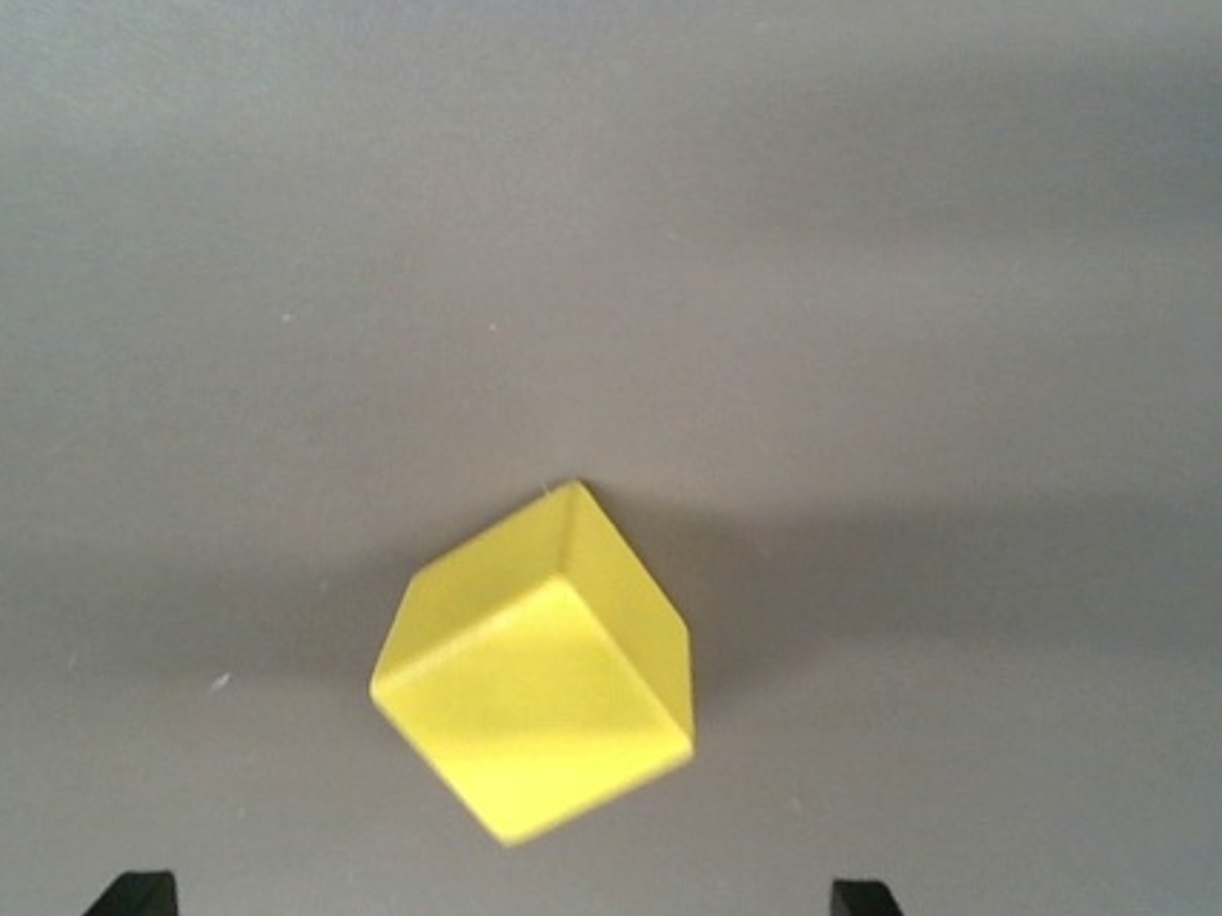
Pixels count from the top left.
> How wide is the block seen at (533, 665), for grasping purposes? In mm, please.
65 millimeters
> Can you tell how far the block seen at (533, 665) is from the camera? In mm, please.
220 millimeters
